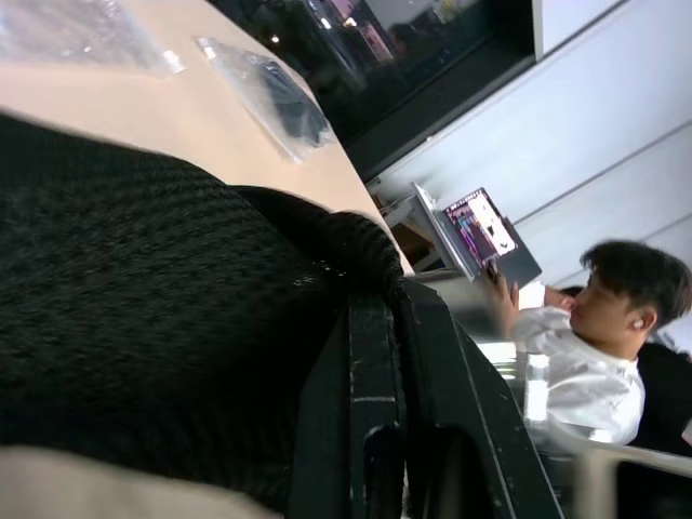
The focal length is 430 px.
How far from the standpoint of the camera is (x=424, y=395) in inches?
2.39

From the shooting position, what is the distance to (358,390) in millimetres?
61

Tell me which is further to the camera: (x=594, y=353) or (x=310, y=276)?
(x=594, y=353)

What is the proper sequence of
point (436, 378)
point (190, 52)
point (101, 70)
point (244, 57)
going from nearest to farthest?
point (436, 378)
point (101, 70)
point (190, 52)
point (244, 57)

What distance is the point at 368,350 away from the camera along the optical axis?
67 mm

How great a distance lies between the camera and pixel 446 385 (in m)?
0.062

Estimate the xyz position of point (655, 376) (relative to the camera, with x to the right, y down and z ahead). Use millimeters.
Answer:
(675, 249, 919)

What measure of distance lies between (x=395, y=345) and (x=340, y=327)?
0.034 ft

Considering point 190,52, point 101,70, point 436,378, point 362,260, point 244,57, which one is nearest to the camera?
point 436,378

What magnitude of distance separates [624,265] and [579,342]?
0.197 meters

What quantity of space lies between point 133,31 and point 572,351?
0.984 metres

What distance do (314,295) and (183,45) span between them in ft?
1.511

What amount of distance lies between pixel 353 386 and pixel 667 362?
115.1 centimetres

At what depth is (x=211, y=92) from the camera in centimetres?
44.5

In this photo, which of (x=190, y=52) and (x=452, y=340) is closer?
(x=452, y=340)

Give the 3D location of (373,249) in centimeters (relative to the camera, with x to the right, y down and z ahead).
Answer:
(0.6, -0.3, 8.6)

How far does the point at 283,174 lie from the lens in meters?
0.485

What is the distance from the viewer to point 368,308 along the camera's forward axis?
0.077 metres

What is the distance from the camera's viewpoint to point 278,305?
88mm

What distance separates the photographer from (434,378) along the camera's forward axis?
6.2 centimetres

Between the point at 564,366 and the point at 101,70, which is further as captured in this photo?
the point at 564,366

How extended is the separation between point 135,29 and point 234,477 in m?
0.414

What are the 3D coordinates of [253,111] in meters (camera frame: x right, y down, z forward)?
(-0.110, -0.180, 0.508)
